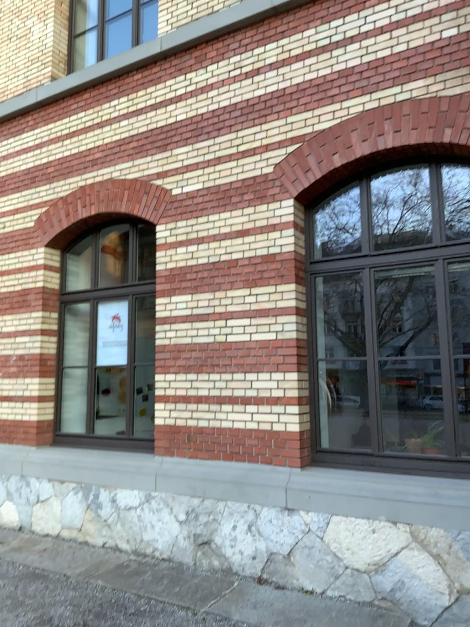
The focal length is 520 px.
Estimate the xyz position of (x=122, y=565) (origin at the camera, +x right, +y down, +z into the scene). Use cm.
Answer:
(-94, 219, 442)

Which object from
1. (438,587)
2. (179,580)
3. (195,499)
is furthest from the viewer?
(195,499)

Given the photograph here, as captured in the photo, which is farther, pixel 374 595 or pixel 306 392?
pixel 306 392

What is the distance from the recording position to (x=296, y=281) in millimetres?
4562

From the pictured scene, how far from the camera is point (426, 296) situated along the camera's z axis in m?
4.27

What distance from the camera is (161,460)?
4.96 metres

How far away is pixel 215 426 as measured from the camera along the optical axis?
4809 millimetres

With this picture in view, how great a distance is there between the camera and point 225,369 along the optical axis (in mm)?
4824

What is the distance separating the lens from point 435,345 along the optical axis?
4.19 meters

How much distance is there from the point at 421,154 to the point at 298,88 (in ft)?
4.37

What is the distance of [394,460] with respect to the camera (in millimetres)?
4219

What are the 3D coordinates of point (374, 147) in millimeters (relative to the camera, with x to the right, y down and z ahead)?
(1176, -1336, 4375)

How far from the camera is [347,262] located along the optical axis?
453 cm

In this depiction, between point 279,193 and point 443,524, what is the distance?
9.73 ft

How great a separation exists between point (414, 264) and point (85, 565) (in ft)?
12.2

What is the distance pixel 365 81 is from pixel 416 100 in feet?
1.67

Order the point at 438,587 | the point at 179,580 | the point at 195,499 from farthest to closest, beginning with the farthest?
the point at 195,499 → the point at 179,580 → the point at 438,587

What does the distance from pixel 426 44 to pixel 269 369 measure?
2971 mm

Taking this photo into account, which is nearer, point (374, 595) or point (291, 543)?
point (374, 595)

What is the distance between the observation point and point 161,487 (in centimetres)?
489

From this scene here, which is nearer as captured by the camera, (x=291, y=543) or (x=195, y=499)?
(x=291, y=543)

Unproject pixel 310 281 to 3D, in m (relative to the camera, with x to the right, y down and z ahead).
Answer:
(0.68, -0.22, 4.62)

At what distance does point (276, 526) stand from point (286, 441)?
68 centimetres
